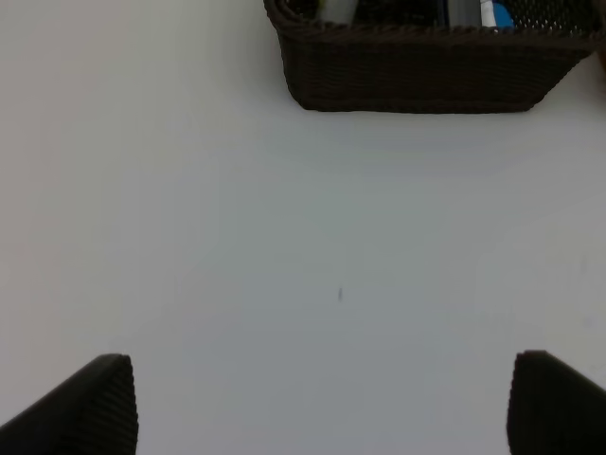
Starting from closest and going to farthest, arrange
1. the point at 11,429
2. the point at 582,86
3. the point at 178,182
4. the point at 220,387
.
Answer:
the point at 11,429 < the point at 220,387 < the point at 178,182 < the point at 582,86

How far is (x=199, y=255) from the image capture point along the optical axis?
0.419 meters

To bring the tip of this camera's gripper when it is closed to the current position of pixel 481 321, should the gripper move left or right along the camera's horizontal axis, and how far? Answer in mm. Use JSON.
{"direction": "right", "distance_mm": 121}

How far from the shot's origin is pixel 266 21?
0.621 meters

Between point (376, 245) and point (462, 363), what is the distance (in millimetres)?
109

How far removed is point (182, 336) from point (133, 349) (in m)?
0.031

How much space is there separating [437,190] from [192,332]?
240 mm

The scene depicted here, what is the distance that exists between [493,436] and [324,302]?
0.451ft

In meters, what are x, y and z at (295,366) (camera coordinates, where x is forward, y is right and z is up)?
(0.374, -0.008, -0.088)

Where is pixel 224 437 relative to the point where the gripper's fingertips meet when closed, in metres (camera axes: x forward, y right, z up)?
(0.216, -0.052, -0.091)

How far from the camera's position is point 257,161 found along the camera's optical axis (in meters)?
0.485

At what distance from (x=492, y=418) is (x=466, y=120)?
0.958 ft

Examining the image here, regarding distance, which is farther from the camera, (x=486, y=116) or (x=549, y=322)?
(x=486, y=116)

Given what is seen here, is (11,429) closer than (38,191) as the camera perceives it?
Yes

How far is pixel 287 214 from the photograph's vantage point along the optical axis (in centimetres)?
45.3

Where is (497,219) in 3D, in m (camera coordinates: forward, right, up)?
(0.479, 0.157, 0.010)

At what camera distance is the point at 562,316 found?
1.400 ft

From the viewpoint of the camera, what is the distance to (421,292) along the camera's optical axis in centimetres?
42.4

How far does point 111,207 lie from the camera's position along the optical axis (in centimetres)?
43.6

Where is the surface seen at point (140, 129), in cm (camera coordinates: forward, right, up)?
(49.1, -14.2, 8.6)

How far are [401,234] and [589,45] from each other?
207 mm

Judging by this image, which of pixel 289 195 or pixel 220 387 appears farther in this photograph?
pixel 289 195

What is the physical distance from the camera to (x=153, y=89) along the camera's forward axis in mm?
525

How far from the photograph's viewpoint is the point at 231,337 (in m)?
0.381

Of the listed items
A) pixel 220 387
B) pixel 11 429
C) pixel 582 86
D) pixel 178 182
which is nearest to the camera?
pixel 11 429

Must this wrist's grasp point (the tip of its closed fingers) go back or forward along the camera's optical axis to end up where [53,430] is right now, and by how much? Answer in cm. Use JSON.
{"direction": "back", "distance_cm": 3.4}

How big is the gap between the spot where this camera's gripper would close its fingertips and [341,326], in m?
0.276
